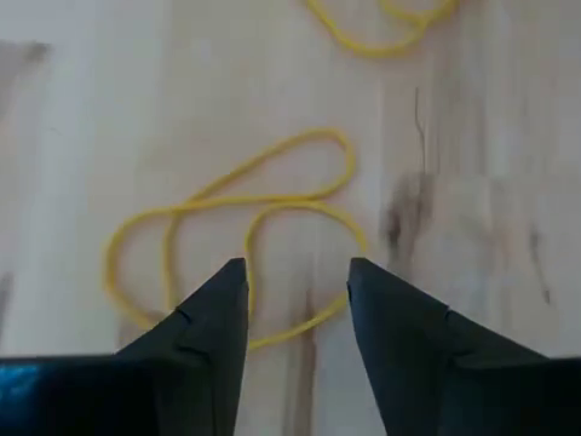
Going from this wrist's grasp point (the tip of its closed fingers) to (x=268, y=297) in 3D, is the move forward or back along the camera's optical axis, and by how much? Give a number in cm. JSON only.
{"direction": "forward", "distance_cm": 2.6}

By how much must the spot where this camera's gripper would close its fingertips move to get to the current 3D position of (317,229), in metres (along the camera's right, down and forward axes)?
(0.005, -0.014, 0.030)

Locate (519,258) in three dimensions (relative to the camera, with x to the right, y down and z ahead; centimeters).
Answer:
(7.7, 1.4, 13.6)

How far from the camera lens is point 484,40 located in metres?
0.151

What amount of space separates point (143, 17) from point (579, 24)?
16.8 centimetres

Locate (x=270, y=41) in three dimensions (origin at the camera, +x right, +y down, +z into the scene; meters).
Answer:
(-0.008, -0.069, 0.154)

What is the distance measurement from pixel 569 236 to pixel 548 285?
18mm

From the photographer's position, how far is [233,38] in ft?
0.508

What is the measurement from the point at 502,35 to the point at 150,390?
170 millimetres

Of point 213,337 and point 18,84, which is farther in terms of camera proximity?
point 18,84

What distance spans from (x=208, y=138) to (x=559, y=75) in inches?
5.13

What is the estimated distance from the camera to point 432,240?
13.8cm

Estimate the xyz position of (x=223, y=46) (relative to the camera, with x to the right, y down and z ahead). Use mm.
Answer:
(-27, -68, 154)

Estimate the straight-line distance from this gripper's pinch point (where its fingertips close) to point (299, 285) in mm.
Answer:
27

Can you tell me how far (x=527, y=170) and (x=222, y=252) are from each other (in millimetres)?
110

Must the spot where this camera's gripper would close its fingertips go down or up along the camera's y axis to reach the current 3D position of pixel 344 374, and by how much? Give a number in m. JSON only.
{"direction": "down", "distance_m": 0.033}

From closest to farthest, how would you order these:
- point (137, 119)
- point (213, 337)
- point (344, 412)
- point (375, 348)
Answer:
point (213, 337), point (375, 348), point (344, 412), point (137, 119)

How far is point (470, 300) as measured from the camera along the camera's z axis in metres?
0.134

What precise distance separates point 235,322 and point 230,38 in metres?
0.121

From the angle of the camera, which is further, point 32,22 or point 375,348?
point 32,22

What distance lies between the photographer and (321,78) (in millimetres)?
150

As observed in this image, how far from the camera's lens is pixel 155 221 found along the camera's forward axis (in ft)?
0.465

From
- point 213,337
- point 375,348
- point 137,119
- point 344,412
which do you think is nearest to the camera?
point 213,337

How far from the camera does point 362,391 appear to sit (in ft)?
0.424

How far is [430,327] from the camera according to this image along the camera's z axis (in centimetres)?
7.1

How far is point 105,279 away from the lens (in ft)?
0.453
